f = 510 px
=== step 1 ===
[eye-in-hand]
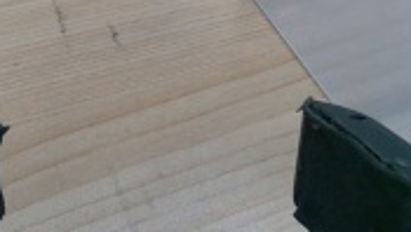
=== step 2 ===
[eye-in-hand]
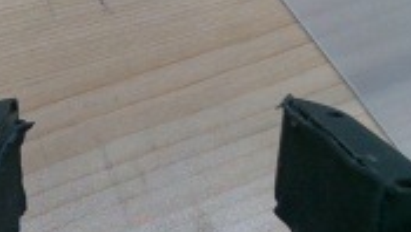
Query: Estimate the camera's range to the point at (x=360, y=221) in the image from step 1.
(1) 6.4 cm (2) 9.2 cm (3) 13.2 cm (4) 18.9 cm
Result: 2
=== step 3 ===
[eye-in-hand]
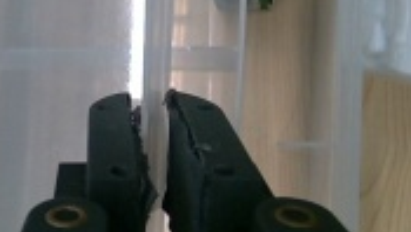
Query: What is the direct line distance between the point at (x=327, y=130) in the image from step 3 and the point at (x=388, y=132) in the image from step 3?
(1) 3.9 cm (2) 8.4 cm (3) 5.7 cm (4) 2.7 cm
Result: 4
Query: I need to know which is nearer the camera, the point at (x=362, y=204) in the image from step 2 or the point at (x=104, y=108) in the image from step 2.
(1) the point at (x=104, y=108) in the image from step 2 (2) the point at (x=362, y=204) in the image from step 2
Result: 2
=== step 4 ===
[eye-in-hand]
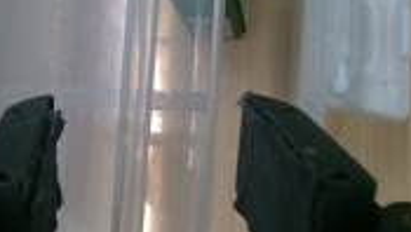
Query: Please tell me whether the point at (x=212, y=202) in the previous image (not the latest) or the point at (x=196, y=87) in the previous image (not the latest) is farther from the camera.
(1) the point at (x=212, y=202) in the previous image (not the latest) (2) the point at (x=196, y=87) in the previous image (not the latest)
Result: 2
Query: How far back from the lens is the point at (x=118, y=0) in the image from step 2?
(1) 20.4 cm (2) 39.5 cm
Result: 1
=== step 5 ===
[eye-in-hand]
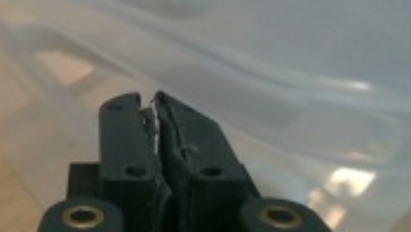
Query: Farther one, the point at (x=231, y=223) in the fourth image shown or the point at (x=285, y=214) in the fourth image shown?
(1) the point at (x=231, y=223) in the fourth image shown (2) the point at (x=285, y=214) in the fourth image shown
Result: 1
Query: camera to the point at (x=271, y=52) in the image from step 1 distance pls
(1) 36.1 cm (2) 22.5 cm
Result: 2
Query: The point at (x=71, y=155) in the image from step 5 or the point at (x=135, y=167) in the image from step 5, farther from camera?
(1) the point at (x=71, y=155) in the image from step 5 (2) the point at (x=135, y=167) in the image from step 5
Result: 1
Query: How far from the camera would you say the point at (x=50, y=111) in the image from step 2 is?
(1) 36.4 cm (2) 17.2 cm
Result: 2
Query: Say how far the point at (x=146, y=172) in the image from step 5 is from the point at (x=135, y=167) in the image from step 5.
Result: 0.2 cm
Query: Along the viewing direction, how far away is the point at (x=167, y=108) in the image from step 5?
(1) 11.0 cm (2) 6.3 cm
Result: 1
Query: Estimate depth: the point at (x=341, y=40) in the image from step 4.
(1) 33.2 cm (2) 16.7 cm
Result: 2
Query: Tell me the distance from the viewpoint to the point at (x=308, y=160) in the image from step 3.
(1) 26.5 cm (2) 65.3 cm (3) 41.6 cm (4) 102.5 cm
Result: 1
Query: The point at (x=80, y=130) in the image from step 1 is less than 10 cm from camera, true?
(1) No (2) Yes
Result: 1
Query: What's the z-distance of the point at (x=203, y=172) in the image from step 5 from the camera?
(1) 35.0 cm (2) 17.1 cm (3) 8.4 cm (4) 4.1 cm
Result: 3
